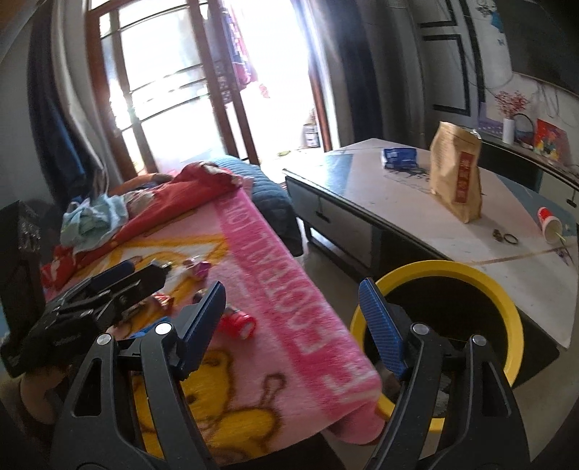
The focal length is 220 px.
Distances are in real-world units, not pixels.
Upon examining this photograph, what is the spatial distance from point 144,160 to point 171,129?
0.305 meters

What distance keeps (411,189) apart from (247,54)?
6.789 ft

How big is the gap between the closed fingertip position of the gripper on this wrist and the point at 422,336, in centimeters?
8.0

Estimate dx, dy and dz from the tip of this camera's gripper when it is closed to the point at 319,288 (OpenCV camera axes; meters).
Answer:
(0.136, 0.228, 0.860)

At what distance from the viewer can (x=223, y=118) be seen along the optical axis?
4.805 feet

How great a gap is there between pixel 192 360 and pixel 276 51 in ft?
8.745

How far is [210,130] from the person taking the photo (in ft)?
5.027

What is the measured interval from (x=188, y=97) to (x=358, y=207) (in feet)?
4.901

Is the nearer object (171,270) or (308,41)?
(171,270)

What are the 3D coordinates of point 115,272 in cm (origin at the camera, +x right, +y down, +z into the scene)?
(-18.5, 4.4, 18.0)

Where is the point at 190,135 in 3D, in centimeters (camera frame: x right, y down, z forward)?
(-75.7, -72.5, 147.9)

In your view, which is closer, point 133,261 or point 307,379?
point 307,379

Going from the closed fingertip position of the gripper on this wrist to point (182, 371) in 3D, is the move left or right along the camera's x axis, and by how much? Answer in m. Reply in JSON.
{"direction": "left", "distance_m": 0.039}

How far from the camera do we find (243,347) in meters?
0.221

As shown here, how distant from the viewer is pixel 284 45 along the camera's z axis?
1815mm

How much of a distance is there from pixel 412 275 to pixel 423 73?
205.1cm

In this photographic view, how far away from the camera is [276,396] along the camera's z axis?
0.169m

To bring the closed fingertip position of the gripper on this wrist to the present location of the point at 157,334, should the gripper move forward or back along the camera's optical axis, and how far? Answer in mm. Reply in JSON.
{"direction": "back", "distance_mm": 62}

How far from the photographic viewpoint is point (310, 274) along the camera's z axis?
1.075 m

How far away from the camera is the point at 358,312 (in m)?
0.282

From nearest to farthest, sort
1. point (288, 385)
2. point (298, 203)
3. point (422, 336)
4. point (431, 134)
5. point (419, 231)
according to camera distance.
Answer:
point (422, 336) → point (288, 385) → point (419, 231) → point (298, 203) → point (431, 134)

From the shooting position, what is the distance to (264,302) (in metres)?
0.272

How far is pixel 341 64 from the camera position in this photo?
133.7 centimetres

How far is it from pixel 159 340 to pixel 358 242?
766 millimetres

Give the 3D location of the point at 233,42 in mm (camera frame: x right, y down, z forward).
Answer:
(-507, -1707, 1433)

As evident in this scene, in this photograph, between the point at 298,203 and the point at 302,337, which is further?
the point at 298,203

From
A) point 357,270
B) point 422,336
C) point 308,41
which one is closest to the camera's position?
point 422,336
